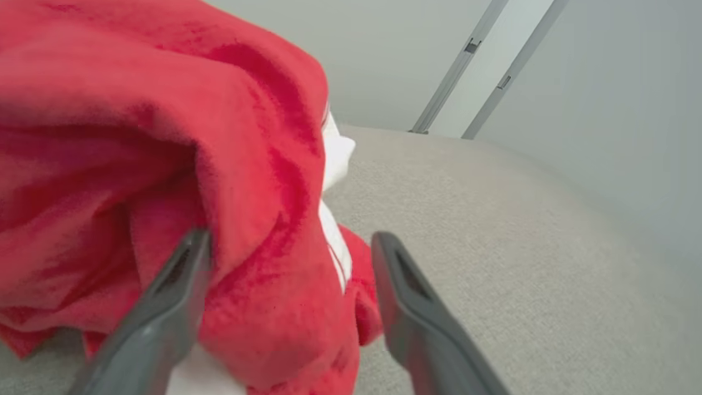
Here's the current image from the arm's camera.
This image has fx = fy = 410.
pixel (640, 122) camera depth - 93.3 centimeters
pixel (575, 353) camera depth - 32.6 centimeters
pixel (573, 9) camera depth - 106.8 centimeters
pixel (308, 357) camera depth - 11.5 centimeters
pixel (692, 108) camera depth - 86.4 centimeters
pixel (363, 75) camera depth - 98.2 centimeters
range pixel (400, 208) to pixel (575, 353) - 17.7 centimeters
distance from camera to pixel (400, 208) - 38.3 centimeters
